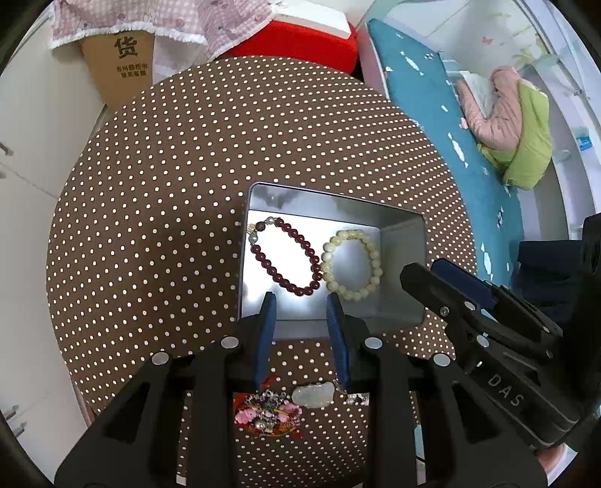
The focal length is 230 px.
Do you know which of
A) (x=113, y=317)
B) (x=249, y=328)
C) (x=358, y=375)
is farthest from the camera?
(x=113, y=317)

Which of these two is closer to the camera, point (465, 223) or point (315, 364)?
point (315, 364)

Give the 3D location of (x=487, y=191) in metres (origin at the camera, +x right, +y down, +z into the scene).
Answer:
(0.858, -0.240, 0.787)

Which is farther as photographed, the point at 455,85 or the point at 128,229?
the point at 455,85

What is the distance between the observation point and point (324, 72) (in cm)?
21.6

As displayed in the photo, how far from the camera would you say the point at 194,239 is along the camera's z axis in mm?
154

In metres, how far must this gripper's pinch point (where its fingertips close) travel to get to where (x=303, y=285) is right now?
0.040

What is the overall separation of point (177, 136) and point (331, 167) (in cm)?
13.8

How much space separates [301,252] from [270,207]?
0.134 ft

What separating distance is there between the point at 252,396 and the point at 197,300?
8.7cm

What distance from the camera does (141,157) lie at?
0.145 meters

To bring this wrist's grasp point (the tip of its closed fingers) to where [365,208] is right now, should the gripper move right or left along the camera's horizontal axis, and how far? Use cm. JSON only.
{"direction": "right", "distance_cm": 4.4}

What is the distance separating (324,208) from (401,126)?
184 mm

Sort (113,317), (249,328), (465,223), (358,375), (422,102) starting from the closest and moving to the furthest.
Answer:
1. (358,375)
2. (249,328)
3. (113,317)
4. (465,223)
5. (422,102)

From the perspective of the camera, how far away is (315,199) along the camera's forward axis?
14.5cm

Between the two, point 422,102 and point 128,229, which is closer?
point 128,229

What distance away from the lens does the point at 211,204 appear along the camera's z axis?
6.35 inches

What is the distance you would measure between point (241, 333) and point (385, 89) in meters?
0.909

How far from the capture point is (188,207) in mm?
155

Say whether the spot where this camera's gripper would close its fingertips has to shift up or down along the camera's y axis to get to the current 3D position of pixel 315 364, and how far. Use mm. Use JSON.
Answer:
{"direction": "down", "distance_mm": 63}

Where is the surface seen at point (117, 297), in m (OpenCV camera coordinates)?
(-0.137, 0.041, 0.128)

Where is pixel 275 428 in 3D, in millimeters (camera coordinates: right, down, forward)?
(-22, 156, 147)

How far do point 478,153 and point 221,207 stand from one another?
120.9 centimetres

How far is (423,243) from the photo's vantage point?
14.2 centimetres

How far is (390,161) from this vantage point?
0.223 meters

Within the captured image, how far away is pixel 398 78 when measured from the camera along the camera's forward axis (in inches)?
26.96

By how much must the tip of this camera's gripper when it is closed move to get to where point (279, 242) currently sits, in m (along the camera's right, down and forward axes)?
(-0.016, -0.036, 0.039)
